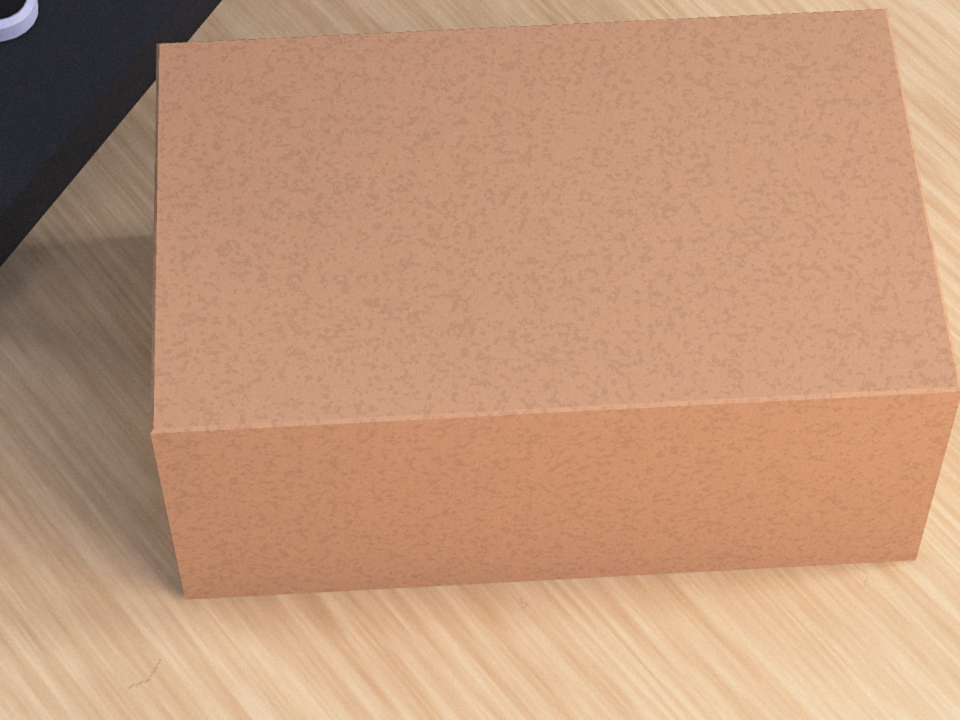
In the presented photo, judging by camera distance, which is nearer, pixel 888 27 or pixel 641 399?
pixel 641 399

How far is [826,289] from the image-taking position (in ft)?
1.94

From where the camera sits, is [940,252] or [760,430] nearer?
[760,430]

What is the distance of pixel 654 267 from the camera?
59.5 cm

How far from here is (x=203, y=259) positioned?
0.60 m

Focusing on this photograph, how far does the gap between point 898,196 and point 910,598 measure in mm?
102

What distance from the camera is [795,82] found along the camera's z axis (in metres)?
0.63

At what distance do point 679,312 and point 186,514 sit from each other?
0.12 meters

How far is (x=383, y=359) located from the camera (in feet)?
1.91

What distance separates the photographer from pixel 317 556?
0.62m

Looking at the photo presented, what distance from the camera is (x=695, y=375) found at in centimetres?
57.8

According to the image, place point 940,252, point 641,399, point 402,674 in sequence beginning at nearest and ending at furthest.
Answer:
point 641,399, point 402,674, point 940,252

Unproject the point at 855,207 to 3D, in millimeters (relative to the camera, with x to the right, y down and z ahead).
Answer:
(88, -36, 604)

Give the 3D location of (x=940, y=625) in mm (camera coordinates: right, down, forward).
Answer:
(113, 65, 631)

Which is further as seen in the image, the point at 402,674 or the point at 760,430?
the point at 402,674

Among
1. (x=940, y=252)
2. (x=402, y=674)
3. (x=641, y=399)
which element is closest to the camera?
(x=641, y=399)

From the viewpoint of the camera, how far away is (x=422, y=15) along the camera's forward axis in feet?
2.44

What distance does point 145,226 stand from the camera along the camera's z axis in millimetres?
700

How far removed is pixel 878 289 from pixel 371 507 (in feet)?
0.42

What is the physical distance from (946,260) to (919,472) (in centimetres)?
10.5

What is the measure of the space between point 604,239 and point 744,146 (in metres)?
0.04

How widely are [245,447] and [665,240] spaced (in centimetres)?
10.9

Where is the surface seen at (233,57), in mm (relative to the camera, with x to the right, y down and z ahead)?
(-61, -74, 631)
